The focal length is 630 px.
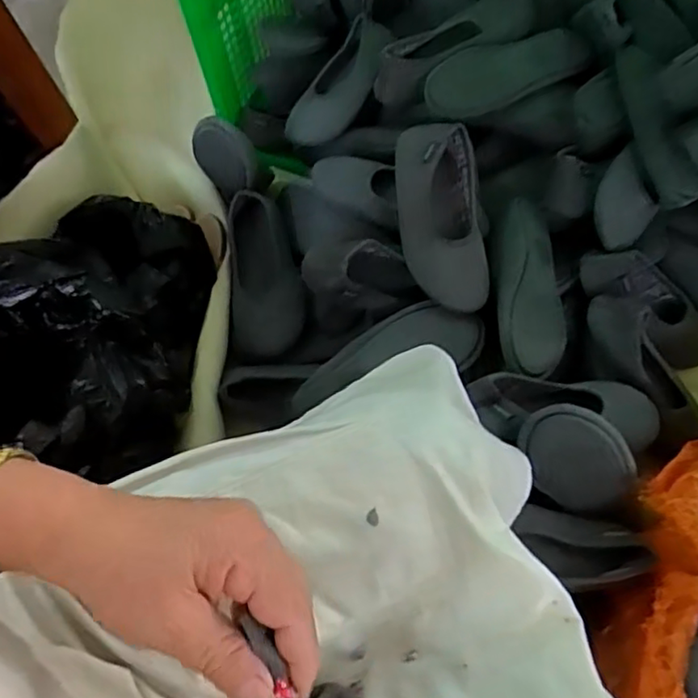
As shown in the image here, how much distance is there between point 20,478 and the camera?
284 mm

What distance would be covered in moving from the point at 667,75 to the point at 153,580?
2.598 ft

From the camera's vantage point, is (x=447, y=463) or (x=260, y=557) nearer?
(x=260, y=557)

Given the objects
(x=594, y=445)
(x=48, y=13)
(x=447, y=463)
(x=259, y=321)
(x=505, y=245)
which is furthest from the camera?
(x=48, y=13)

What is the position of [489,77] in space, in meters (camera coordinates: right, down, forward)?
(0.189, -0.365, 0.849)

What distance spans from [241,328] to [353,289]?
0.611ft

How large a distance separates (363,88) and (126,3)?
551 millimetres

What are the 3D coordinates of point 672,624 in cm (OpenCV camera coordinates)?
(29.1, 24.8, 56.9)

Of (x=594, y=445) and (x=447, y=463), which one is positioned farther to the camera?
(x=594, y=445)

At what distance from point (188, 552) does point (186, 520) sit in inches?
0.62

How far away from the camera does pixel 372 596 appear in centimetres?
40.1

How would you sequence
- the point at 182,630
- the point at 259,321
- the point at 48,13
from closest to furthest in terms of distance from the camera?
the point at 182,630 < the point at 259,321 < the point at 48,13

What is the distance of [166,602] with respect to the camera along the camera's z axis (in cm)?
25.9

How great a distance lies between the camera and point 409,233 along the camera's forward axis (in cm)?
74.1

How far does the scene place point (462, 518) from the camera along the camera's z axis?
38.7cm

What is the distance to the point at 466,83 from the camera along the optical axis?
852mm

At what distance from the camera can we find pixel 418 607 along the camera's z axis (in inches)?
16.27

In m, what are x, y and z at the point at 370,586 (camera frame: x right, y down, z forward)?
(0.013, 0.149, 0.395)

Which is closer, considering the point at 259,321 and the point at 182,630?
the point at 182,630

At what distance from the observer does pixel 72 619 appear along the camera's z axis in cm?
36.7

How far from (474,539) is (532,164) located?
2.016 feet

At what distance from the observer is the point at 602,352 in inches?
31.40

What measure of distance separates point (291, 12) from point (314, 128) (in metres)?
0.233
